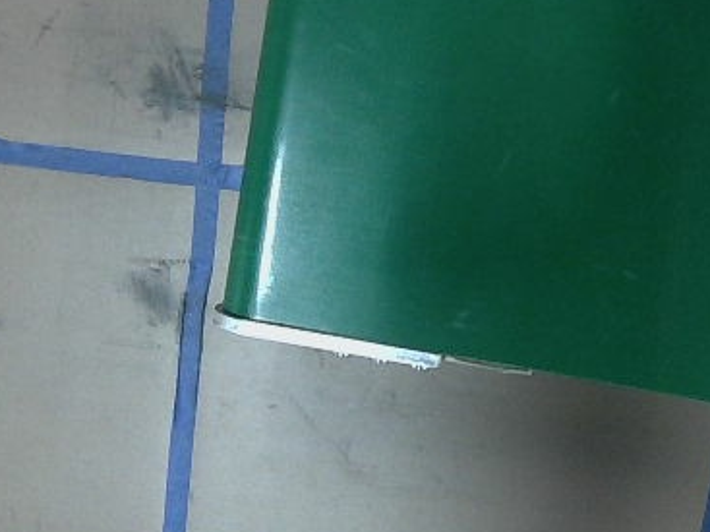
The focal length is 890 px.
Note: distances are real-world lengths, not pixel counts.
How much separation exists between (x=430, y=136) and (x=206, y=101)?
11.6 cm

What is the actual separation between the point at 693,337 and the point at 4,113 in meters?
0.29

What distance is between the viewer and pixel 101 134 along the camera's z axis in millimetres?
381

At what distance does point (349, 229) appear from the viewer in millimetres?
309

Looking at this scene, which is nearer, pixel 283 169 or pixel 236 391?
pixel 283 169

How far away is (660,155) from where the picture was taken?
0.30m

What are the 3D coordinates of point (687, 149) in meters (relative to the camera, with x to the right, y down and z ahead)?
(0.113, -0.039, 0.296)

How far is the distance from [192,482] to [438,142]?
201mm

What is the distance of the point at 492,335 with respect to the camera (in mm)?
311

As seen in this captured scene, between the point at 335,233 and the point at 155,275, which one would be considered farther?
the point at 155,275

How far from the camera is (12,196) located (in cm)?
38.9

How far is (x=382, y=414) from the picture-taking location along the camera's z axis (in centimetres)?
39.4

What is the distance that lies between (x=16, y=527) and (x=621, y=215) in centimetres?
30.3

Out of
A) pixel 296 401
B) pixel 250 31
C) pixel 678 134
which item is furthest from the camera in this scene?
pixel 296 401

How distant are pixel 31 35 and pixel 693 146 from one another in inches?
10.37

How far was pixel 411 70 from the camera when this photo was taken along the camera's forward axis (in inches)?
11.77

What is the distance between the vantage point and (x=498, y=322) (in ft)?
1.02

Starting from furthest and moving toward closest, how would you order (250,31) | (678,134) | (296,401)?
1. (296,401)
2. (250,31)
3. (678,134)

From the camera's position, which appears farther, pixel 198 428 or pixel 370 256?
pixel 198 428

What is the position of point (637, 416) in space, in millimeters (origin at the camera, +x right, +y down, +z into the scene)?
(124, 67, 386)

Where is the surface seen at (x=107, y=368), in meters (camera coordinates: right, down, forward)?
(-0.108, 0.045, 0.399)

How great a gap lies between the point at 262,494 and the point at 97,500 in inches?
2.93

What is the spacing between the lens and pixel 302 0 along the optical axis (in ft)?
0.98
